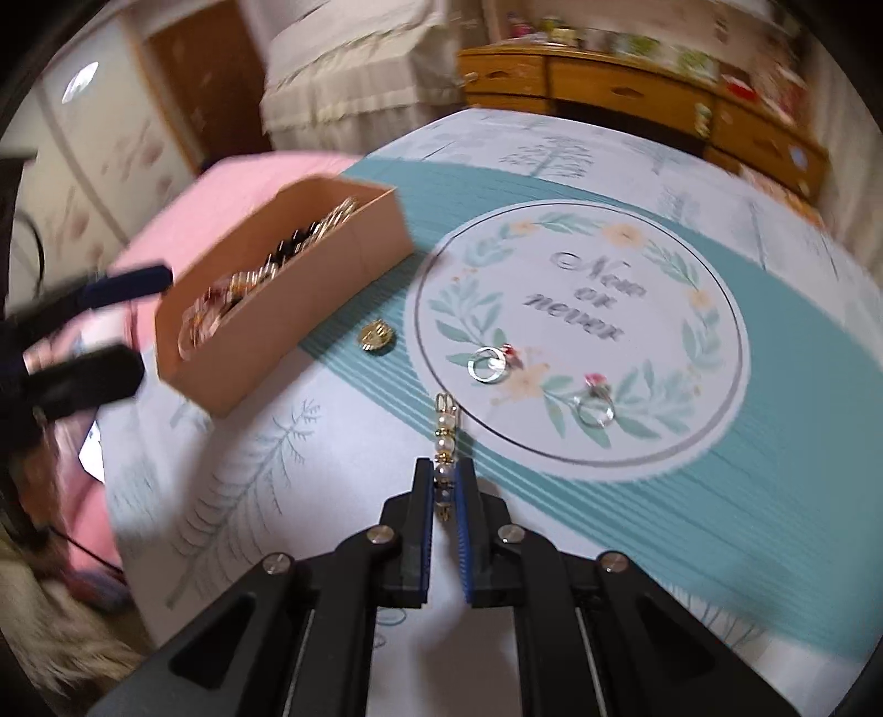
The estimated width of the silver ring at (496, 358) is 1.8 centimeters.
